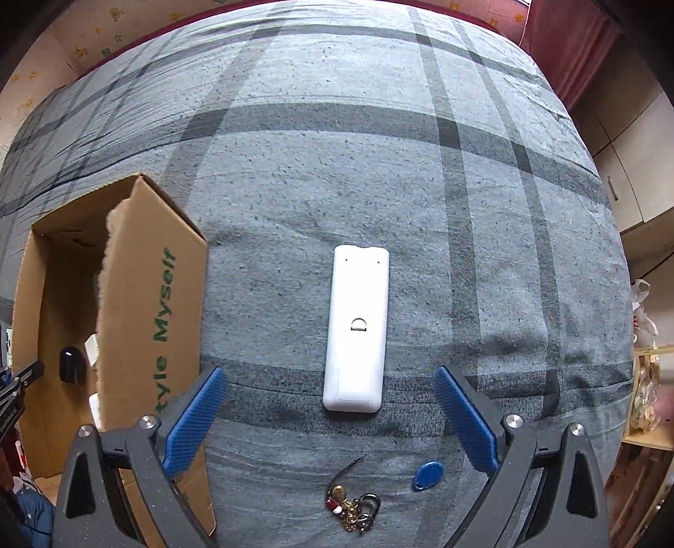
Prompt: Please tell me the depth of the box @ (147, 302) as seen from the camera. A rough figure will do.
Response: It's roughly 5 in from the lens.

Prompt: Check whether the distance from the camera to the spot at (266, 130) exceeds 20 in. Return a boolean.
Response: false

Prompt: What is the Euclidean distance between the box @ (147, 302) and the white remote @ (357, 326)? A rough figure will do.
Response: Just about 6 in.

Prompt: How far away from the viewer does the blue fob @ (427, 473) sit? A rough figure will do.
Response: It's about 7 in away.

